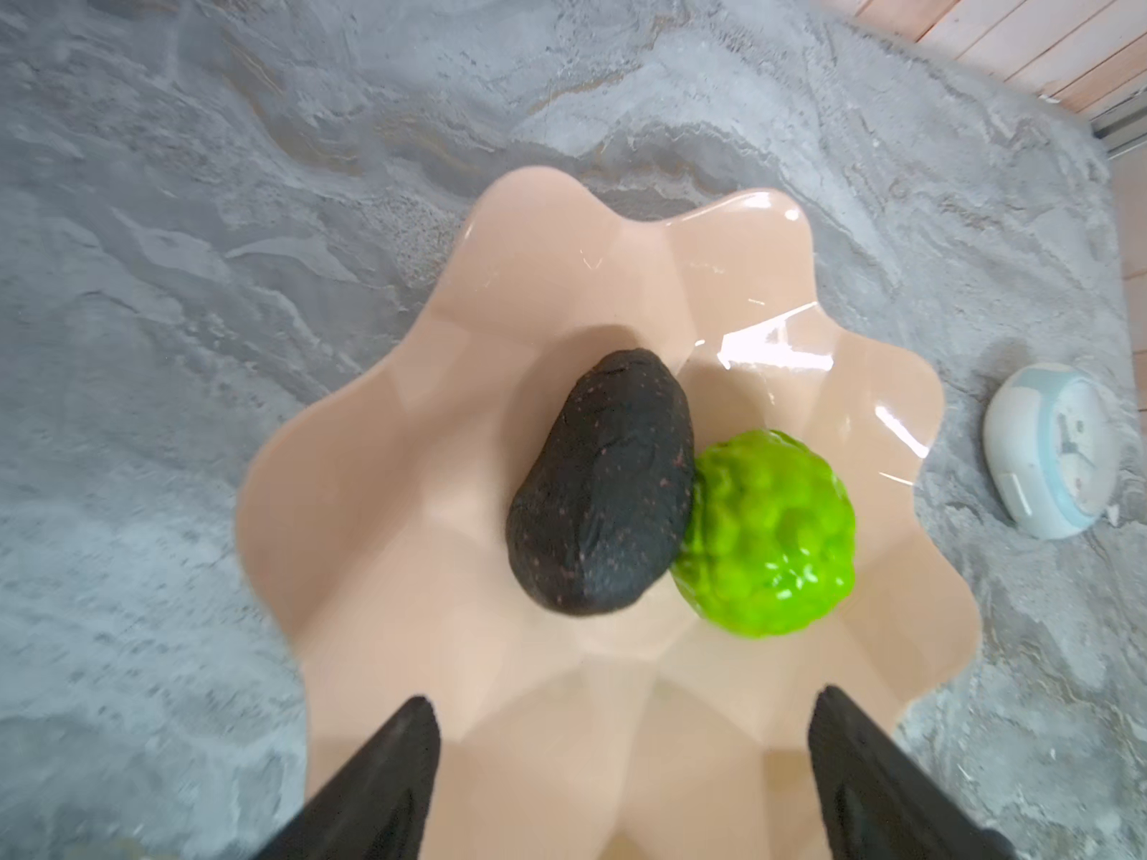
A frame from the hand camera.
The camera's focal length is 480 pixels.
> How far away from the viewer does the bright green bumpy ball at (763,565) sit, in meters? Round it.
0.16 m.
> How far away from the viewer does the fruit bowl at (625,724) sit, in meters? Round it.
0.19 m.
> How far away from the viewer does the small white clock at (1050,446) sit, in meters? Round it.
0.30 m.
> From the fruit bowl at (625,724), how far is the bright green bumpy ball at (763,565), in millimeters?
88 mm.
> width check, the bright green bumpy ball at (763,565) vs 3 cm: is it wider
Yes.
